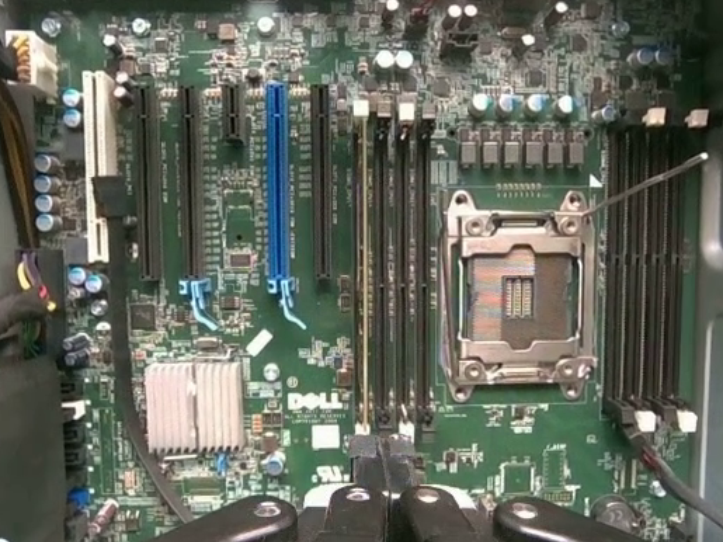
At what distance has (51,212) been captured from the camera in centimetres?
25.5

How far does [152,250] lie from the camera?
0.841ft

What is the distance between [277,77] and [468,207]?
4.38 inches

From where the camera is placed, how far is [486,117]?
272 millimetres

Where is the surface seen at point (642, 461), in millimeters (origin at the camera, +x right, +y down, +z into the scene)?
(135, 91, 265)

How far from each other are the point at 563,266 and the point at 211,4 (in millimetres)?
212

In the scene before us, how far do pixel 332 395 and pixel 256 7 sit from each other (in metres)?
0.191

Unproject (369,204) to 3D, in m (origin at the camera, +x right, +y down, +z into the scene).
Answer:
(0.004, -0.032, 0.269)

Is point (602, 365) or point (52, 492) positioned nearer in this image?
point (52, 492)

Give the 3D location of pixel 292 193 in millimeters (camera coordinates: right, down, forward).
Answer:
(-33, -38, 267)

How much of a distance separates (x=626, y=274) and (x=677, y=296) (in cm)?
2.7

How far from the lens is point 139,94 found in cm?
25.2

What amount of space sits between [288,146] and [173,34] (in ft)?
0.249

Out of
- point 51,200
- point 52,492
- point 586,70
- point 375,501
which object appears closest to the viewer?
point 375,501

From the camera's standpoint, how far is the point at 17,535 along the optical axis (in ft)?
0.673

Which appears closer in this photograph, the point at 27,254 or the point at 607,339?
the point at 27,254

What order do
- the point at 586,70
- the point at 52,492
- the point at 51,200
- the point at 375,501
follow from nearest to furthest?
the point at 375,501 < the point at 52,492 < the point at 51,200 < the point at 586,70

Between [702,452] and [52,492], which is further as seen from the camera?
[702,452]

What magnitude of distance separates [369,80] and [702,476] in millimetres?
259

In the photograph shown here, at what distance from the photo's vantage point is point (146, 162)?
254 millimetres

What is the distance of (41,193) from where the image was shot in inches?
10.03

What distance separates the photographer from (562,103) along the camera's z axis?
0.266 meters

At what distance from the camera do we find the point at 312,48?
26.6 cm
